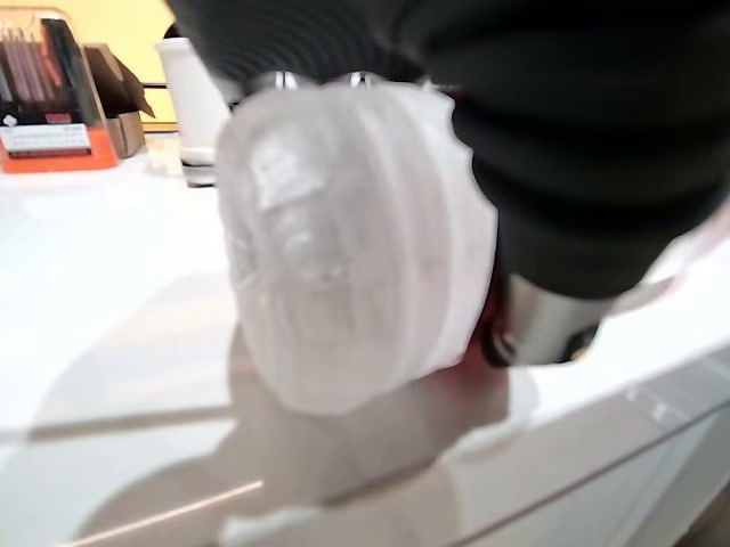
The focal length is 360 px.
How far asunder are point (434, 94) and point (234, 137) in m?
0.043

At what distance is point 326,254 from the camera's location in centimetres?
7.2

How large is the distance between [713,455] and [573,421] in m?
0.118

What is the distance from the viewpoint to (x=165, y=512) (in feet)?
0.255

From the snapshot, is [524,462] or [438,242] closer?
[438,242]

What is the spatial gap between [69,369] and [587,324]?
0.151 meters

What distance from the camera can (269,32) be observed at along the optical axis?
0.068 meters

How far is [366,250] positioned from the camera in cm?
7.1

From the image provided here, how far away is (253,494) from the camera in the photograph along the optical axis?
0.082 metres

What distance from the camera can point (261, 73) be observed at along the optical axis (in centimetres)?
7.6

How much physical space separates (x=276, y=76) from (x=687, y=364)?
0.515 ft

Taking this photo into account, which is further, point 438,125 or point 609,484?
point 609,484

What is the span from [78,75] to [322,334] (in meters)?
0.428

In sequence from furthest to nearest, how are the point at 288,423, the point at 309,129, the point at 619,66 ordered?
the point at 288,423 > the point at 309,129 > the point at 619,66

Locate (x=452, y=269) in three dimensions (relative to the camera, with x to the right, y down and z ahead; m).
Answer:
(0.018, -0.005, 0.079)

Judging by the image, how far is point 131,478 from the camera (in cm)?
8.4

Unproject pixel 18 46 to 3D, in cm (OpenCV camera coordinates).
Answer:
(-31.3, -22.0, 30.9)

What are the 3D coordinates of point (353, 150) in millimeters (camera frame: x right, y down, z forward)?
(-4, -27, 68)

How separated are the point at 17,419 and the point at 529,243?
0.137 metres

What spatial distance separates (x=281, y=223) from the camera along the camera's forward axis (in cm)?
7.3

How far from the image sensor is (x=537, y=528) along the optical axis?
0.381 ft

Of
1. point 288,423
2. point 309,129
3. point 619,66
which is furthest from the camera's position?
point 288,423

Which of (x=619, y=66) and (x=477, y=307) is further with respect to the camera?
(x=477, y=307)
